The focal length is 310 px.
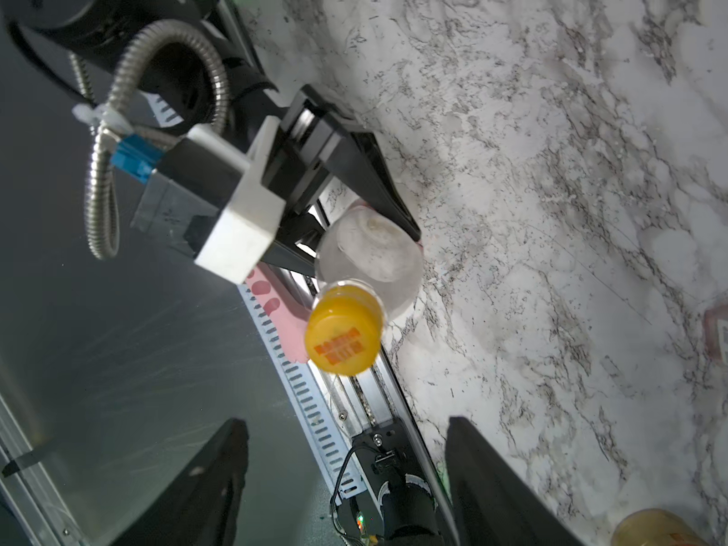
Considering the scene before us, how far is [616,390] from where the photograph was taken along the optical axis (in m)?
0.377

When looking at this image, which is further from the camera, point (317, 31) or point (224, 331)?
point (224, 331)

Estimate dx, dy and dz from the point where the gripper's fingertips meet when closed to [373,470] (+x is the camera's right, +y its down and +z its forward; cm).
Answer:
(1.5, 18.5, 29.9)

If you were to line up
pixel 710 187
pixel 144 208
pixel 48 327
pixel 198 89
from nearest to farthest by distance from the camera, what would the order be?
pixel 144 208 → pixel 198 89 → pixel 710 187 → pixel 48 327

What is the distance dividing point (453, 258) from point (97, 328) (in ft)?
1.476

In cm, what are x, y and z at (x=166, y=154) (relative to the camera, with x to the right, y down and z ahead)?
(-6.9, -3.8, 10.2)

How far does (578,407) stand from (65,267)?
2.129 feet

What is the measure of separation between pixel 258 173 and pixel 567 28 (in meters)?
0.367

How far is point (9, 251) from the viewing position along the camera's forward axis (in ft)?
1.192

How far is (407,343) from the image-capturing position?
0.371 metres

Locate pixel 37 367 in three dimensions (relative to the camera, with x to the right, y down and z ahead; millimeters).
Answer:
(-434, 118, 389)

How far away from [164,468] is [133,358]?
0.148 m

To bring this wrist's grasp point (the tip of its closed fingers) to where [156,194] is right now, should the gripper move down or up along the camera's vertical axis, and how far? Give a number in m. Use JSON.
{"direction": "up", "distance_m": 0.073}

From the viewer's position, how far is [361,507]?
411mm

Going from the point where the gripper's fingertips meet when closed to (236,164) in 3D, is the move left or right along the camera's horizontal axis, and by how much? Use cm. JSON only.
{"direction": "left", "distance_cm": 5.0}

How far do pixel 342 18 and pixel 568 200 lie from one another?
0.303m

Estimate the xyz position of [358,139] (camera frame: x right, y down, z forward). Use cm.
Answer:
(-0.4, -7.1, 17.2)

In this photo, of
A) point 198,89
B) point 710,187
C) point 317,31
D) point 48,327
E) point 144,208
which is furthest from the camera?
point 48,327

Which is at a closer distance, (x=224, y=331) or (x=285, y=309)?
(x=285, y=309)

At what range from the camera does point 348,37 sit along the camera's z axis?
31.7 cm

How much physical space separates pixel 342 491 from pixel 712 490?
449 mm

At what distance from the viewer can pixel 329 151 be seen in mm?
160

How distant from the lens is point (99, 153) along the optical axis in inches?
4.30

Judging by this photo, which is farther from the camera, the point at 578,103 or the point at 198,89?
the point at 578,103

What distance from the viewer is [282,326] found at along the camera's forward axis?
0.321 meters

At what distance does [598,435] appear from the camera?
0.387 meters

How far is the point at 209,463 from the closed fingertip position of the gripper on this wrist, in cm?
4.1
